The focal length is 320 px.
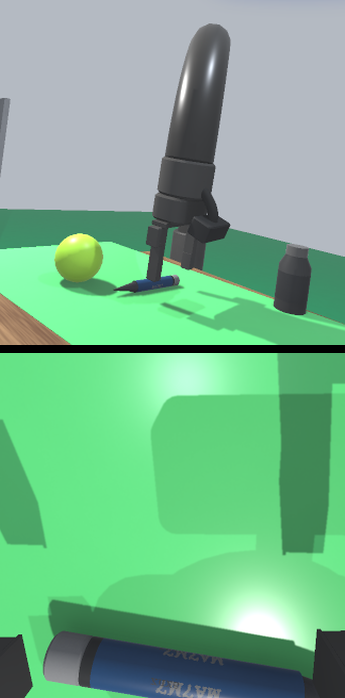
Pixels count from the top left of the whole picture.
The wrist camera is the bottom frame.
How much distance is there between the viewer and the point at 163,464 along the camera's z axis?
9.3 centimetres

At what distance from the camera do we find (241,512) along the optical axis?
9.3 centimetres

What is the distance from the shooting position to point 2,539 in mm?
107

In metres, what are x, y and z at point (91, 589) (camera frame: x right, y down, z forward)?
(-0.027, 0.022, 0.108)

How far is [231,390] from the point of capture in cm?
8.4

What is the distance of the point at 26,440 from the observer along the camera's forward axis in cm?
9.7

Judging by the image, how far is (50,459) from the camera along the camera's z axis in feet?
0.319

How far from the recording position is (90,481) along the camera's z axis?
97mm

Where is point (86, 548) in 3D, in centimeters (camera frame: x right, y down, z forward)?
(-2.7, 0.8, 10.4)

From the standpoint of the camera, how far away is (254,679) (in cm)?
9.6

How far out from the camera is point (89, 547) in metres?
0.104

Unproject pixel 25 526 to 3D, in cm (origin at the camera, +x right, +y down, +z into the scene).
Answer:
(-4.6, 0.1, 10.5)
